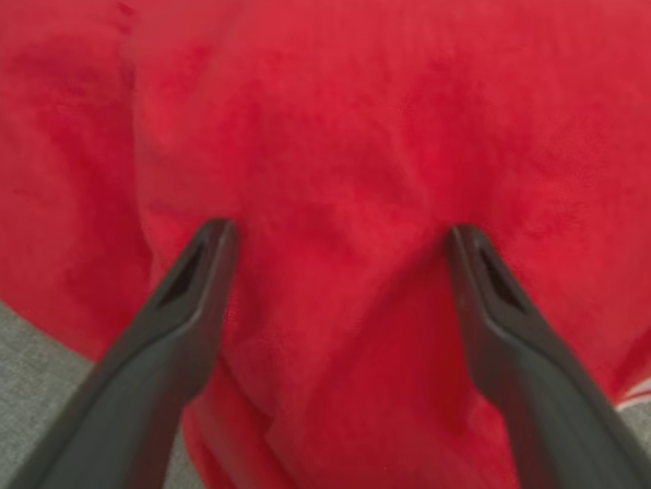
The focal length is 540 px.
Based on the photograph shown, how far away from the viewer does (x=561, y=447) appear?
6.8cm

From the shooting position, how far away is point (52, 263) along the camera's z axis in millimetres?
119

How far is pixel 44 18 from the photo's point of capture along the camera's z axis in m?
0.120

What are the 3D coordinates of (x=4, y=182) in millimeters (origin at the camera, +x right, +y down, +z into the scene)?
(-73, -14, 120)

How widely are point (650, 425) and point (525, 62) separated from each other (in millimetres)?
100

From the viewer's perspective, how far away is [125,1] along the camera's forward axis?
127 millimetres

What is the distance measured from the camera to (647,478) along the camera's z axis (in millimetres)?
62

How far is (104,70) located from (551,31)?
0.096m

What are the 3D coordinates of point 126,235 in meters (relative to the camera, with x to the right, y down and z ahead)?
(-0.045, -0.002, 0.120)

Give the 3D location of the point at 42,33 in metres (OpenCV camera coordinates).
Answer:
(-0.065, -0.048, 0.118)

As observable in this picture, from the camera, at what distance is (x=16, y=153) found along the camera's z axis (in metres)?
0.119

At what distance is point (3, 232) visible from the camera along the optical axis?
0.120 metres

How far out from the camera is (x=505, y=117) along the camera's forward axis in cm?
10.2

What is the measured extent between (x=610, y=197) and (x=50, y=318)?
0.120 metres

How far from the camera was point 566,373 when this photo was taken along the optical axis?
0.076 m

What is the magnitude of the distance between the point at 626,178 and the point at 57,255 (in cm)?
12.0
